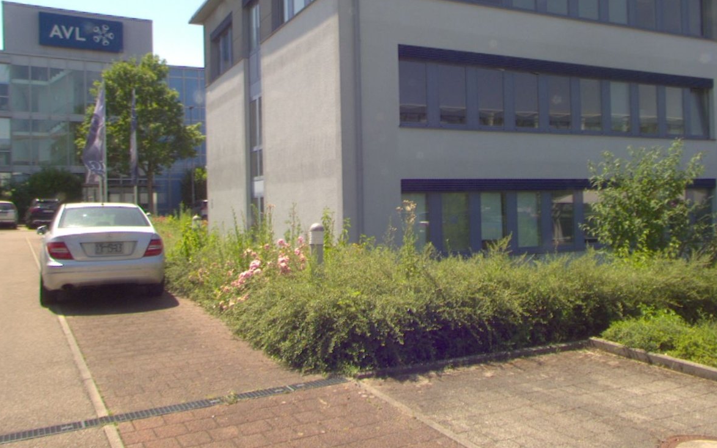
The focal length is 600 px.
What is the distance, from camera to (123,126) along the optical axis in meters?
35.7

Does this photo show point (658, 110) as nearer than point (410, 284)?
No

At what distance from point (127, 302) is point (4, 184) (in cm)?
3327

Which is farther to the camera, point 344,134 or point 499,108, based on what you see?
point 499,108

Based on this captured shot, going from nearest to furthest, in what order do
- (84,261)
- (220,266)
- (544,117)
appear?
(84,261)
(220,266)
(544,117)

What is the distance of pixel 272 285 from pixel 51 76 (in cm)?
4202

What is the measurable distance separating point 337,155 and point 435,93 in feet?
10.4

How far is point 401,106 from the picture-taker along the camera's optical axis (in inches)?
584

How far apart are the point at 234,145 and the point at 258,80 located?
10.4ft

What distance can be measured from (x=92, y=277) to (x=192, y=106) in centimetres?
4087

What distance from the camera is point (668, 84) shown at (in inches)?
763

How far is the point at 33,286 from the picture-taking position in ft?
33.9

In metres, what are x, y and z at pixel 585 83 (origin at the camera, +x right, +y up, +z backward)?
(7.17, 4.30, -19.19)

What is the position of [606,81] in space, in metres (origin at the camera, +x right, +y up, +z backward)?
(7.41, 4.12, -18.13)

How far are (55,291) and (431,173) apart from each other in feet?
30.5

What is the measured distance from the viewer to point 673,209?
10.1m

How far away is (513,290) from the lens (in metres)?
6.51

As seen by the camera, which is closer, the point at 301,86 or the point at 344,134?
the point at 344,134

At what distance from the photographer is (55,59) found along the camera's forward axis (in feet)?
136

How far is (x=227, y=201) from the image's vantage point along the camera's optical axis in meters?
23.1

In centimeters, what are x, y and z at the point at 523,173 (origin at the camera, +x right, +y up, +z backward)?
(448, 133, -1650)

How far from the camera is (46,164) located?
124ft

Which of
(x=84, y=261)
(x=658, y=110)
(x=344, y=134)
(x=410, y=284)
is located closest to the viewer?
(x=410, y=284)
